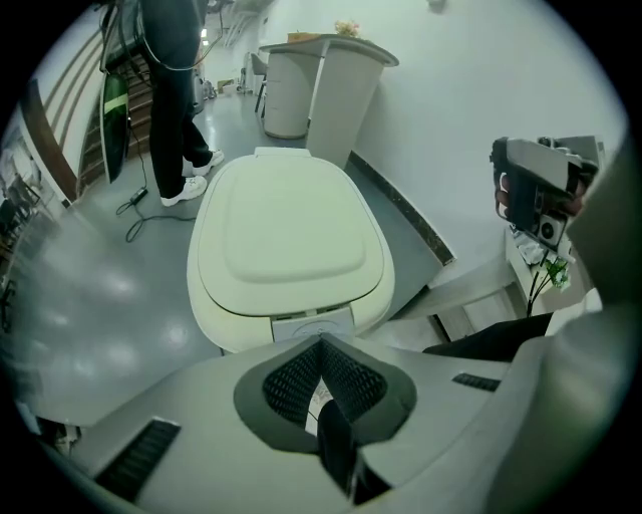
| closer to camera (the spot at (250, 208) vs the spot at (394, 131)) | the spot at (250, 208) |
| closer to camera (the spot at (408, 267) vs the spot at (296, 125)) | the spot at (408, 267) |
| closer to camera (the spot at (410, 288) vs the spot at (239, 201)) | the spot at (239, 201) |
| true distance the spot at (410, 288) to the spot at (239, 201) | 0.824 meters |
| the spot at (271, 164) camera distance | 0.209 meters |
